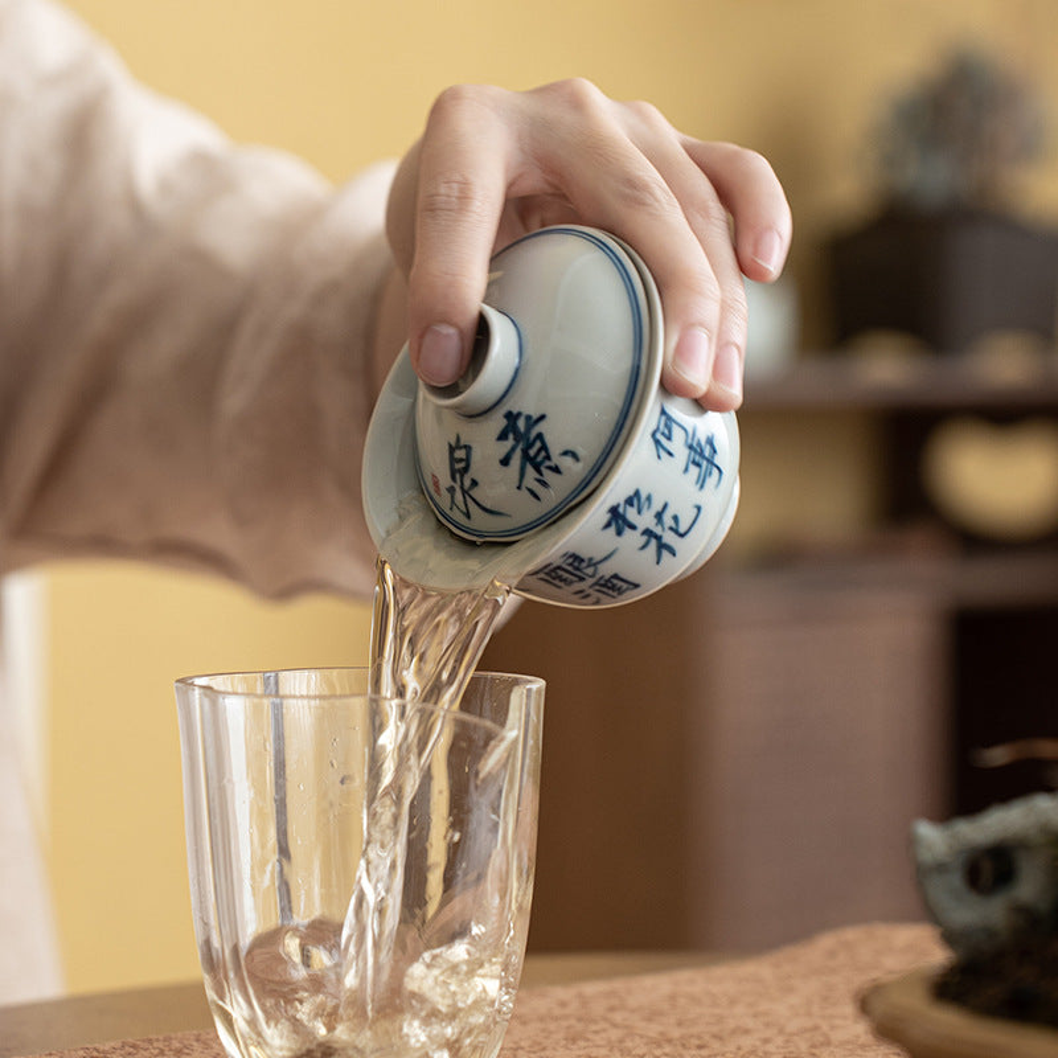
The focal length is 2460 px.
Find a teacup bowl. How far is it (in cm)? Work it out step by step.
Location: (554, 443)
Edges: (451, 589), (655, 287)
Apparent size = sqrt((655 - 451)**2 + (589 - 287)**2) = 364 px
True size ~ 9.0 cm
Distance from the camera = focal length * true size / apparent size = 2460 * 9.0 / 364 = 60.8 cm
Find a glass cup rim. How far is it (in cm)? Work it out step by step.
Location: (335, 697)
Edges: (173, 684), (541, 700)
Apparent size = sqrt((541 - 173)**2 + (700 - 684)**2) = 368 px
True size ~ 8.5 cm
Distance from the camera = focal length * true size / apparent size = 2460 * 8.5 / 368 = 56.8 cm
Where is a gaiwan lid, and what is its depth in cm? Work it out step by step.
Location: (540, 388)
Edges: (466, 536), (611, 240)
Apparent size = sqrt((611 - 466)**2 + (536 - 240)**2) = 330 px
True size ~ 8.1 cm
Distance from the camera = focal length * true size / apparent size = 2460 * 8.1 / 330 = 60.4 cm
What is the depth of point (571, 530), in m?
0.594
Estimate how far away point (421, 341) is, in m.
0.611
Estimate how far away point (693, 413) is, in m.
0.612
